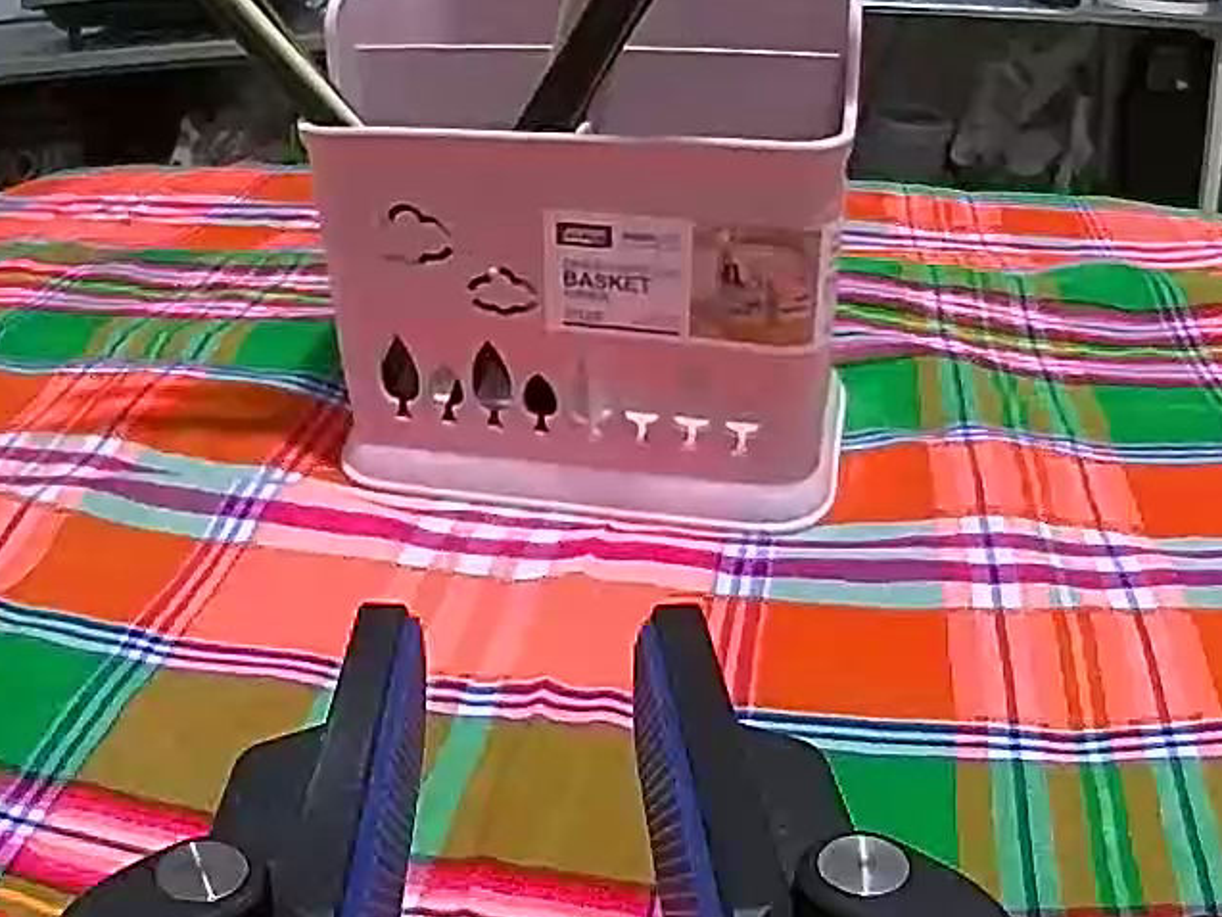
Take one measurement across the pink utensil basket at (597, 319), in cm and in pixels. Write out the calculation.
Actual size: about 13.8 cm
Edges: (322, 225), (836, 250)
Apparent size = sqrt((836 - 322)^2 + (250 - 225)^2) = 515 px
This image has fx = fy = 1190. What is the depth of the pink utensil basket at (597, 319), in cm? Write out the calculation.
Distance = focal length * actual size / apparent size = 1190 * 13.8 / 515 = 31.9 cm
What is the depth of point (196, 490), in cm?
34.0
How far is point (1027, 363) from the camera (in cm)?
39.4
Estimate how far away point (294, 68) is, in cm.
31.0
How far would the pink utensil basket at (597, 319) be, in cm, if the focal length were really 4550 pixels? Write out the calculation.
Distance = focal length * actual size / apparent size = 4550 * 13.8 / 515 = 121.9 cm
